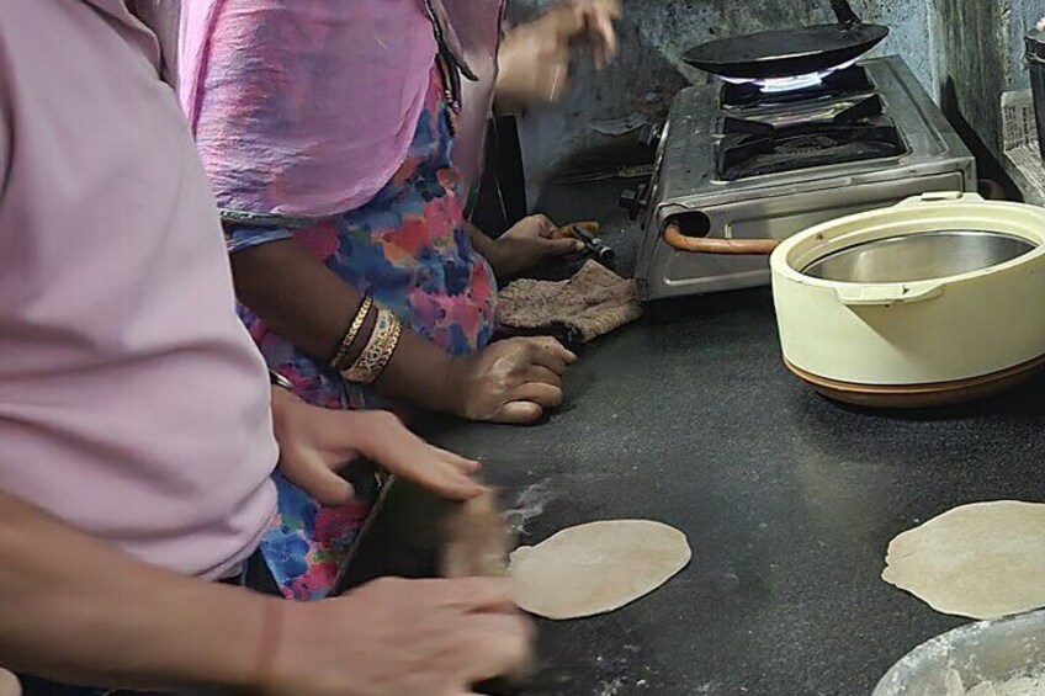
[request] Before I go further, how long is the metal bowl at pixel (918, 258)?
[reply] Looks like 193 mm.
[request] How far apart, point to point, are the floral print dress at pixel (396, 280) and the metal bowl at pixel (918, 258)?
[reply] About 441 mm apart.
